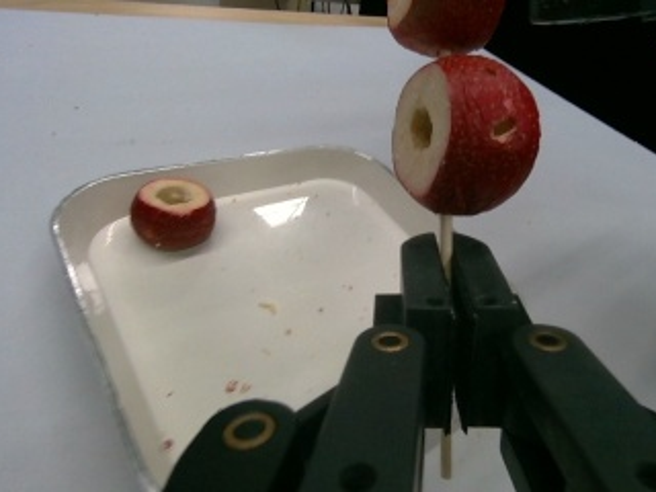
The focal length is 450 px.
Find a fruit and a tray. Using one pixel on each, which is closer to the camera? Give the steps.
Fruit: pixel (468, 128), depth ≈ 6.9 cm
Tray: pixel (226, 320), depth ≈ 16.4 cm
Comparison: 6.9 < 16.4
Closer to the camera: fruit
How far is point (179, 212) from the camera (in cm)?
17.1
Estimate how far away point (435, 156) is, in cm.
7.4
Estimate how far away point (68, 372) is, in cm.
13.8
